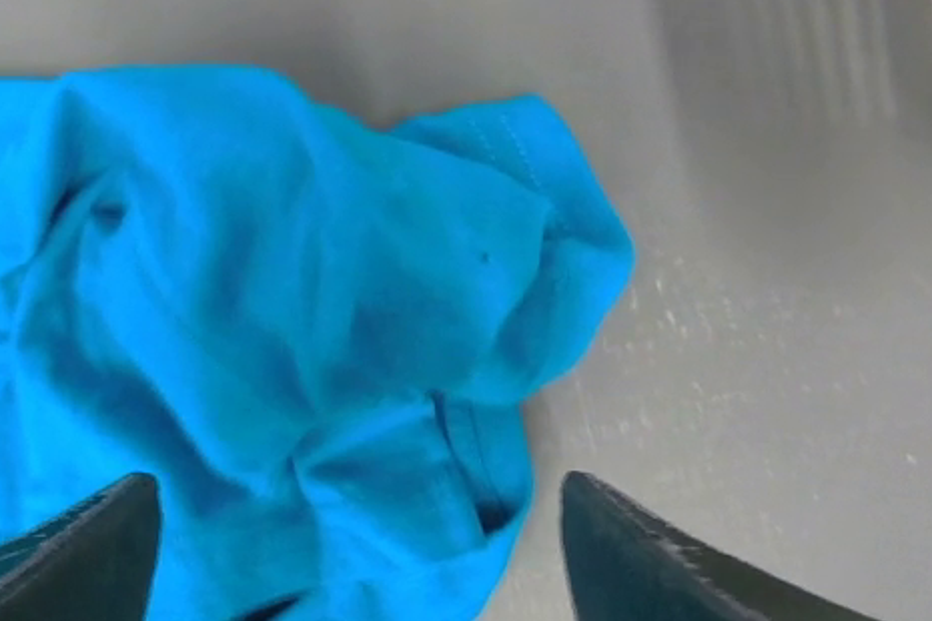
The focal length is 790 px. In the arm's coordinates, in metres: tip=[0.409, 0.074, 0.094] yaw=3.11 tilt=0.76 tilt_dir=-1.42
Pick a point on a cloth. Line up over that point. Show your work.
Cloth: at (21, 291)
Spot straight below the gripper: (396, 434)
Gap right in the image: about -0.098 m
Gap up in the image: about 0.036 m
Image right, in the arm's axes = (cos(yaw), sin(yaw)) = (cos(3.11), sin(3.11)) = (-1.000, 0.032)
Image up, in the arm's axes = (-sin(yaw), cos(yaw)) = (-0.032, -1.000)
Move = gap right * image right + gap up * image up = -0.098 * (-1.000, 0.032) + 0.036 * (-0.032, -1.000) = (0.097, -0.039) m
New position = tip + move = (0.409, 0.074) + (0.097, -0.039) = (0.506, 0.035) m
Distance to move = sqrt(0.097^2 + (-0.039)^2) = 0.105 m
Lined up before the move (within 0.02 m)? 0.105 >= 0.02, so no
